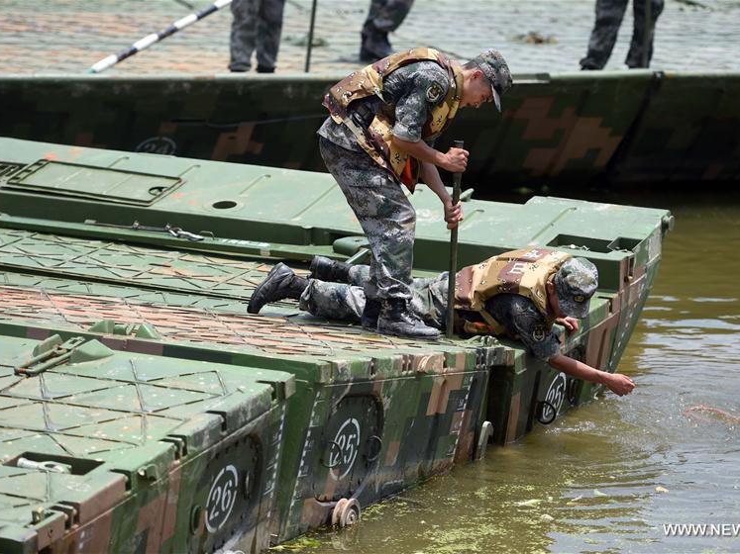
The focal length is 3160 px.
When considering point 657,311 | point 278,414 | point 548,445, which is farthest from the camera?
point 657,311

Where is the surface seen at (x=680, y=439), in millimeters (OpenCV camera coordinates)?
(1413, 743, 14391)

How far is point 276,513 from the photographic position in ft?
34.8

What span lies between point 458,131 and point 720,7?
542 inches

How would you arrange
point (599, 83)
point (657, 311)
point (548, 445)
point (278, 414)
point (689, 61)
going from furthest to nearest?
point (689, 61) → point (599, 83) → point (657, 311) → point (548, 445) → point (278, 414)

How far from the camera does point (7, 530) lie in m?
7.52

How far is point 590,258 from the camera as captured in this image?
49.2 feet

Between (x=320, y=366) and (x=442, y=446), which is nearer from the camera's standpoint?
(x=320, y=366)

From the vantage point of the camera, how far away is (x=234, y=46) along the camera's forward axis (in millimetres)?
24250

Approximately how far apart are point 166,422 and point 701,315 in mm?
10806

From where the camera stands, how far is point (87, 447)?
8664mm

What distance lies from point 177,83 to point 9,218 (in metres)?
6.27

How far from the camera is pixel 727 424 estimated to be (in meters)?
14.8

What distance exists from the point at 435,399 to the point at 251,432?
2.51 meters

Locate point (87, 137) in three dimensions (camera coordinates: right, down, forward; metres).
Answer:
(-1.99, -0.99, 22.20)

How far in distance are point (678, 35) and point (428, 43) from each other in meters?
4.56

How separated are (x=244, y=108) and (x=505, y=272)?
32.5ft

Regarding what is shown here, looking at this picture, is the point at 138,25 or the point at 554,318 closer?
the point at 554,318

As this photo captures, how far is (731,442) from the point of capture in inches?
562

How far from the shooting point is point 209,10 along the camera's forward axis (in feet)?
76.6

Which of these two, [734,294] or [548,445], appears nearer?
[548,445]

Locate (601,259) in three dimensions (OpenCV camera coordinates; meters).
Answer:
(1.10, -0.08, 14.99)

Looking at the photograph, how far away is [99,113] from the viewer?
22.0 metres
